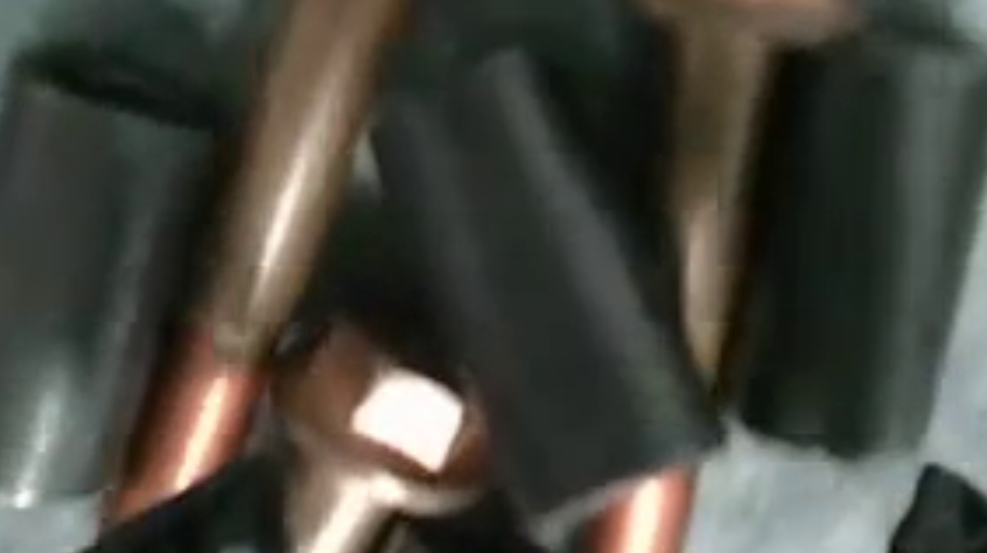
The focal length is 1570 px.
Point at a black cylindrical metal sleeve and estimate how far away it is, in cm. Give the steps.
Location: (96, 173)
Edge pixels: (7, 500), (127, 72)
Apparent size = √((127 - 7)² + (500 - 72)²) = 445 px
Actual size ≈ 3.9 cm
Distance from the camera = focal length · actual size / apparent size = 1570 · 3.9 / 445 = 13.8 cm
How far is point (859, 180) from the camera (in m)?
0.130
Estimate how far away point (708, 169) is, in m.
0.134
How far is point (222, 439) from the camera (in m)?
0.142
